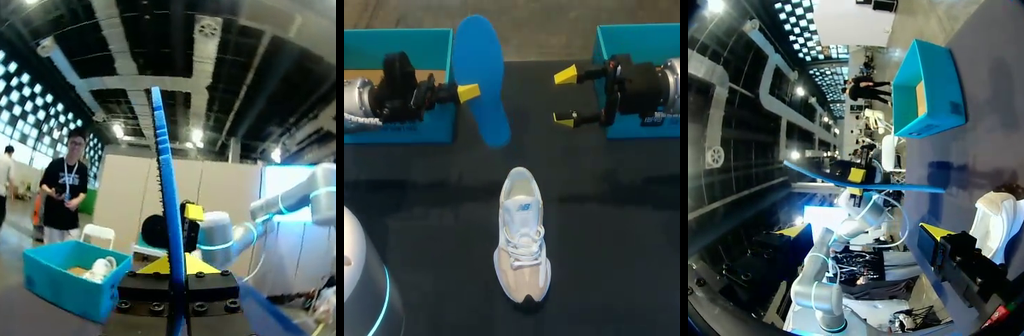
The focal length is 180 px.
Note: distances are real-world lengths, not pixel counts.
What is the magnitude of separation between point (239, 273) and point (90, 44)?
5944mm

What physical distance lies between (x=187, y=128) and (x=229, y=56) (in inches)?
132.53

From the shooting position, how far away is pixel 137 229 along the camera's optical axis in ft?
8.204

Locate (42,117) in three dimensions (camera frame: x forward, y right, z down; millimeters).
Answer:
(5199, -4560, -1905)

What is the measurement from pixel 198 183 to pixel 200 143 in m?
5.074

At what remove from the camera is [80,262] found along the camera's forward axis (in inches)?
28.02

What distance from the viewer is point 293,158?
589.0 cm

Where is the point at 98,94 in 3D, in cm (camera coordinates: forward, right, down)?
(588.3, -255.2, -269.3)

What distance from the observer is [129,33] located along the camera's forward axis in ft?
11.397

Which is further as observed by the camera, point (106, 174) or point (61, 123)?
point (61, 123)

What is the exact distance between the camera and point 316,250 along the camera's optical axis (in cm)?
174.0

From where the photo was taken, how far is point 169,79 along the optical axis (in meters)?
4.754

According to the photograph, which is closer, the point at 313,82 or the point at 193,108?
the point at 313,82

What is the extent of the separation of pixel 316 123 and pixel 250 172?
15.639 ft

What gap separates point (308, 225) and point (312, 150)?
5.050m

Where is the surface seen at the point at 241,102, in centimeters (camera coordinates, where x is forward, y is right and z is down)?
(500.0, 223.0, -206.8)

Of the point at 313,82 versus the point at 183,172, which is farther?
the point at 313,82

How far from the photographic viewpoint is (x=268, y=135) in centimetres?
606.1

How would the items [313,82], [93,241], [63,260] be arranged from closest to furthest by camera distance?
[63,260] → [93,241] → [313,82]

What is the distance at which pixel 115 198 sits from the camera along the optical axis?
270.4cm

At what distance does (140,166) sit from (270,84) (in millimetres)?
4110

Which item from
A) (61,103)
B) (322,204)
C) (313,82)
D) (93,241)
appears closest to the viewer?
(322,204)

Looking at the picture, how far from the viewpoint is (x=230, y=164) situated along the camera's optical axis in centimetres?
230.2
